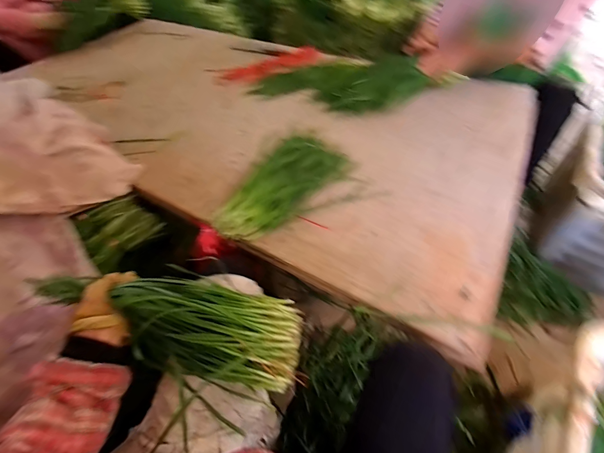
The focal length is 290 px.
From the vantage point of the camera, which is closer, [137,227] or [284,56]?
[137,227]

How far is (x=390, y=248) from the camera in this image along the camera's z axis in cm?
57.2

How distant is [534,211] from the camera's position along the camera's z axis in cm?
106.5

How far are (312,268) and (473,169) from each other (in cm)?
45.7

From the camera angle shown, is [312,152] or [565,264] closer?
[312,152]

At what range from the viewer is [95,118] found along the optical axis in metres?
0.786

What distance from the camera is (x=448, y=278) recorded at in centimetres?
52.0

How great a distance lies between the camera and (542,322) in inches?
32.38

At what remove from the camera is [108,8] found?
1.273 m

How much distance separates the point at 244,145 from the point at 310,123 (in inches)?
8.15

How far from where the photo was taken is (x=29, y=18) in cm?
142.0

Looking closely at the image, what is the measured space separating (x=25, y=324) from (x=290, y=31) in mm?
1824

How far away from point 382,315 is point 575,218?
0.701 metres

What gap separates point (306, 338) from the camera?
81.7cm

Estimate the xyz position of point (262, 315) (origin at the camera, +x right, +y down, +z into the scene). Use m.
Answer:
(-0.059, 0.133, 0.442)

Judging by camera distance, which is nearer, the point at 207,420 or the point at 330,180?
the point at 207,420

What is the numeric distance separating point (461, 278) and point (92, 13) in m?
1.701

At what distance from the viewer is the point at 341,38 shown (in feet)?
5.021

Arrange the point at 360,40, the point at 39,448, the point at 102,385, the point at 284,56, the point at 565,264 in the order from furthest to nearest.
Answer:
1. the point at 360,40
2. the point at 284,56
3. the point at 565,264
4. the point at 102,385
5. the point at 39,448

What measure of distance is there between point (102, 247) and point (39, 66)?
100.9 cm

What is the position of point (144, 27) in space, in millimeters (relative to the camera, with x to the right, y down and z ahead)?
(-757, -958, 1398)

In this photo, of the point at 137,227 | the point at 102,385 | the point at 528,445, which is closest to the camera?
the point at 102,385

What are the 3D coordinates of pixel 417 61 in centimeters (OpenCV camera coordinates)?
(34.8, -49.5, 86.4)
